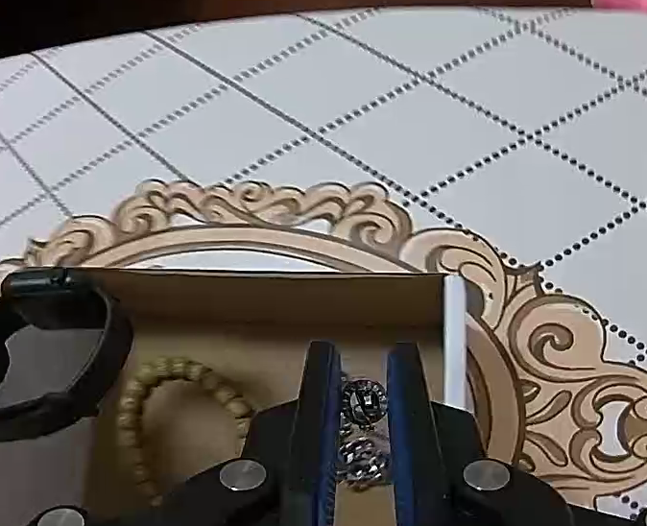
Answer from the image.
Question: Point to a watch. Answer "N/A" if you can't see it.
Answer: (x=58, y=351)

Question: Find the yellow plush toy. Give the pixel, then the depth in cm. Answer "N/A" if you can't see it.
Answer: N/A

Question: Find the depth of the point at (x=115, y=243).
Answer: 30.1 centimeters

